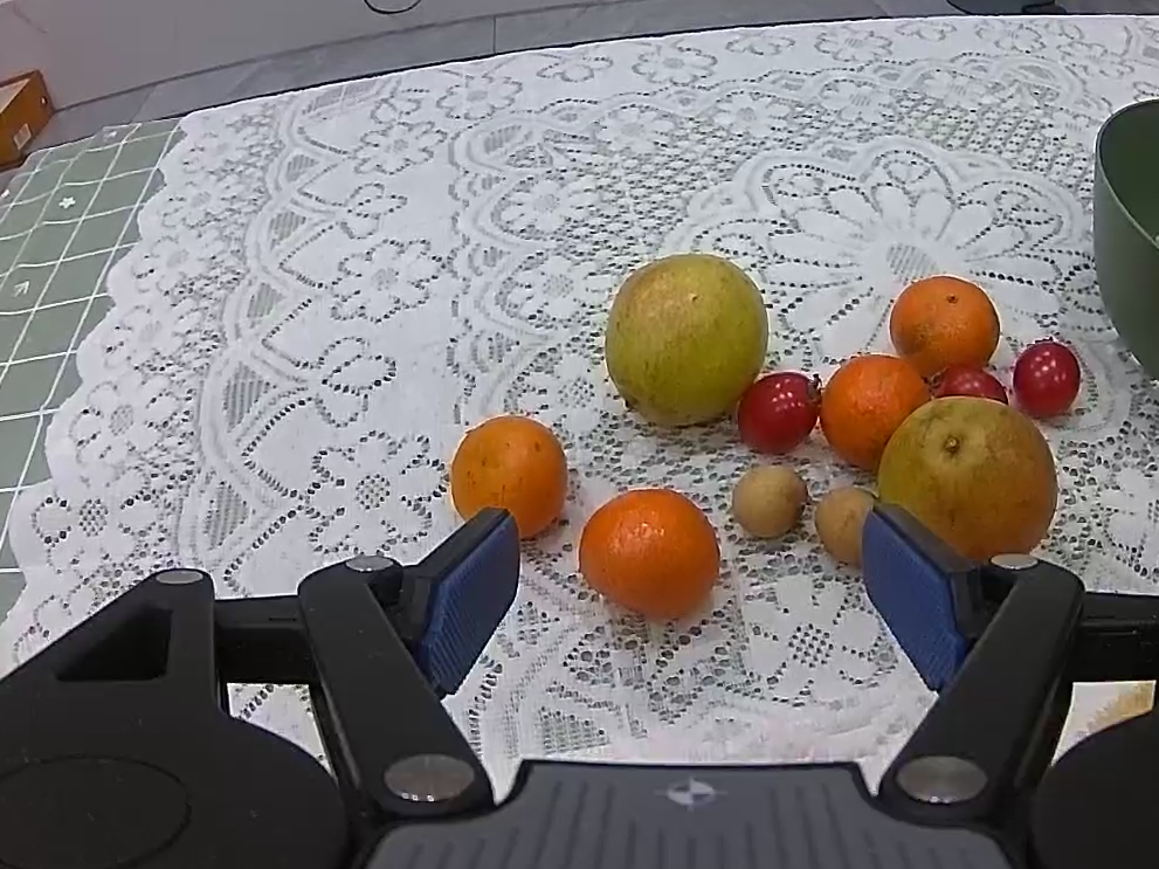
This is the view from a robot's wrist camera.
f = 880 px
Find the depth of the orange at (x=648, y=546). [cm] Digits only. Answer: 27.4
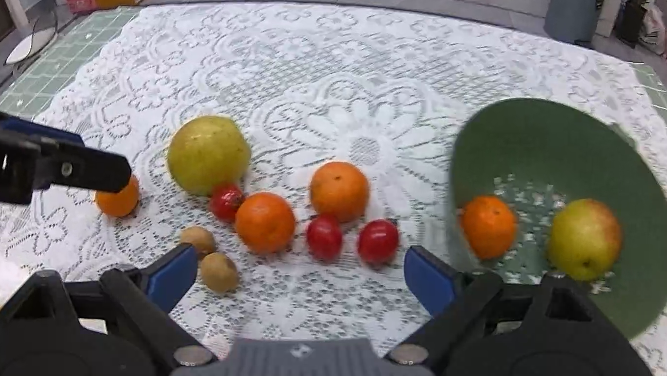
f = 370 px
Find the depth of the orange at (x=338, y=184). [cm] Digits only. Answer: 26.9
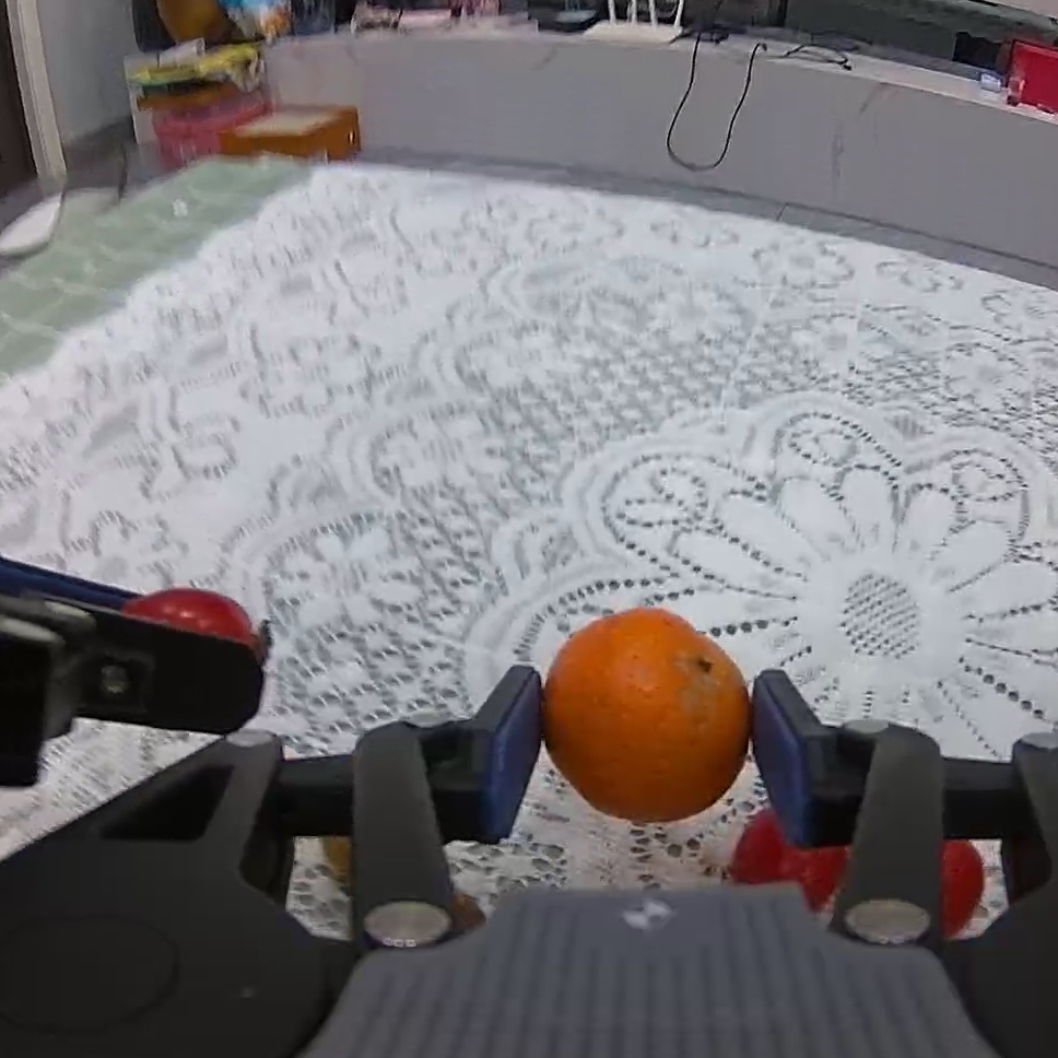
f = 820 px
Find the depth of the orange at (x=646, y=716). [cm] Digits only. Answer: 13.3
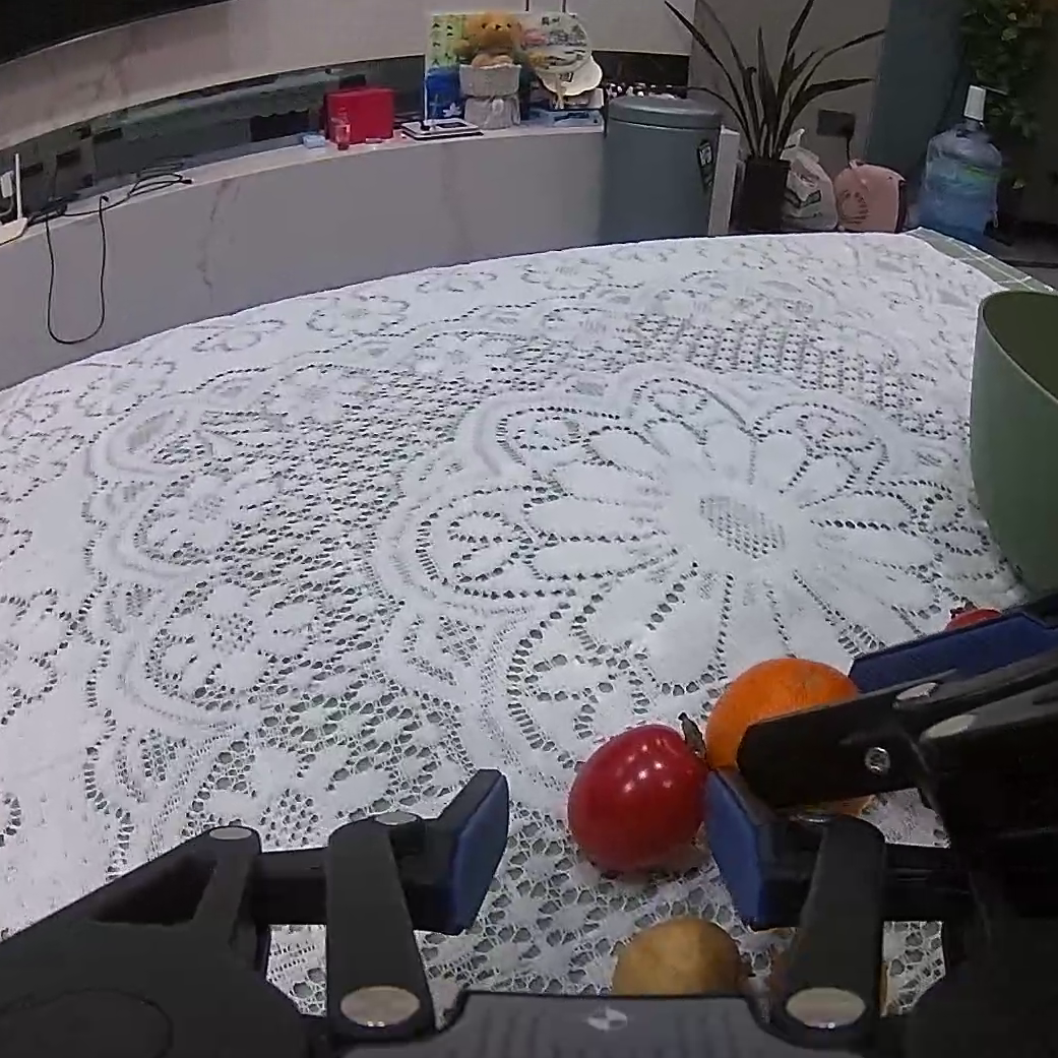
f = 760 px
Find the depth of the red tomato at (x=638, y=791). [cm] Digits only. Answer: 16.1
